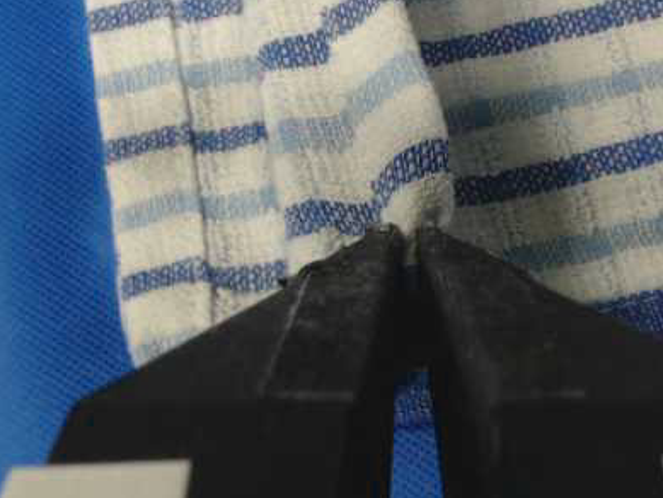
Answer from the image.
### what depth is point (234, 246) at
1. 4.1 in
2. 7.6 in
2.

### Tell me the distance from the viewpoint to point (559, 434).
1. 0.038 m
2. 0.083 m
2.

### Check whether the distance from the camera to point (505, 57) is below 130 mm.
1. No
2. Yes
1.

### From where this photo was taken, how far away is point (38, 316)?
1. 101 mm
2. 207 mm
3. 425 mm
2.

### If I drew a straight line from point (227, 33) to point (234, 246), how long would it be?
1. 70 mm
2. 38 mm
2.

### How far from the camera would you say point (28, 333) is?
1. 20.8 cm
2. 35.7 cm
1.

